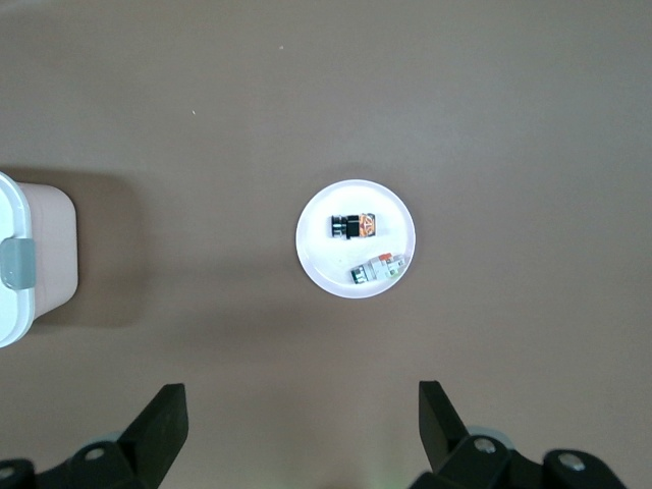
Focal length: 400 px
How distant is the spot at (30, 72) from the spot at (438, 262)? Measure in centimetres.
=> 71 centimetres
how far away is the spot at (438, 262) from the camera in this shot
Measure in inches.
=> 25 inches
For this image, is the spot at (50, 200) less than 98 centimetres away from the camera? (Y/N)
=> Y
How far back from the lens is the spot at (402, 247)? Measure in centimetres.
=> 62 centimetres
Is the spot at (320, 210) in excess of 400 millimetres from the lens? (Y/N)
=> Y
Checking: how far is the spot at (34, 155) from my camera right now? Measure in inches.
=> 25 inches
